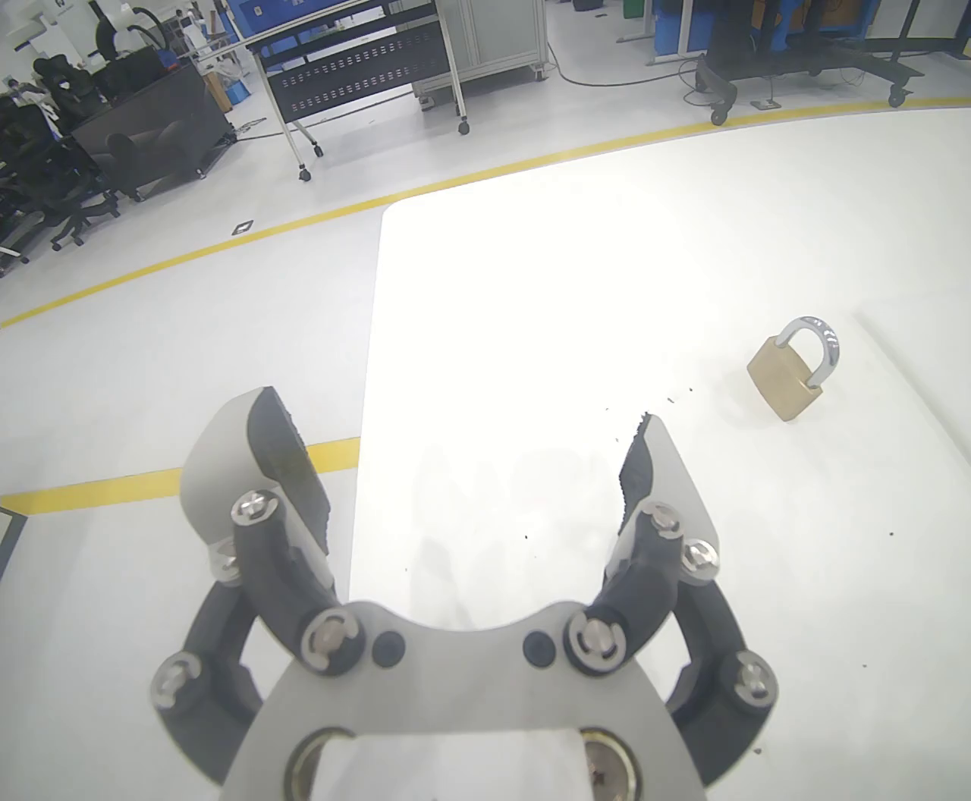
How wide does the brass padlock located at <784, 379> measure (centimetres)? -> 5 cm
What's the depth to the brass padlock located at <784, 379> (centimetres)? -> 22 cm
